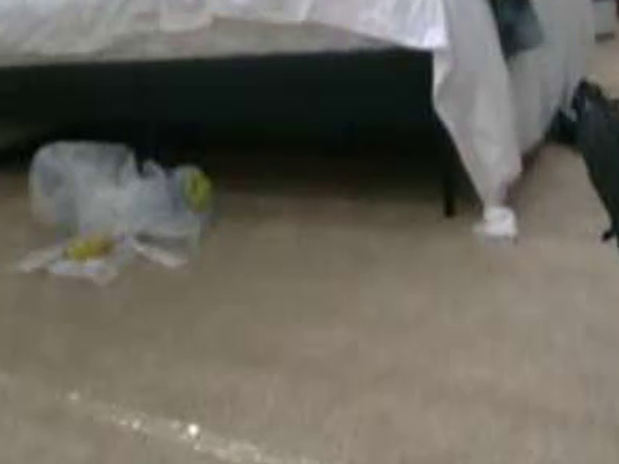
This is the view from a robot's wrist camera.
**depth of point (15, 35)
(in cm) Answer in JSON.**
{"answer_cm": 265}

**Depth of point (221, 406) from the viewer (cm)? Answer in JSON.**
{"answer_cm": 129}

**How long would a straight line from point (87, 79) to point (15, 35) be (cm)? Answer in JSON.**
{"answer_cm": 36}

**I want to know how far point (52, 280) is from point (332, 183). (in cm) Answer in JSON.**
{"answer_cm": 89}

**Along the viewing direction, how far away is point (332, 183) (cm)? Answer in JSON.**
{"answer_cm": 237}

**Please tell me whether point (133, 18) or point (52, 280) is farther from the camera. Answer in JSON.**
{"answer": "point (133, 18)"}

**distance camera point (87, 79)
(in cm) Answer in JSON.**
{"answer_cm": 253}

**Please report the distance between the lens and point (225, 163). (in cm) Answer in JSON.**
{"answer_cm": 271}

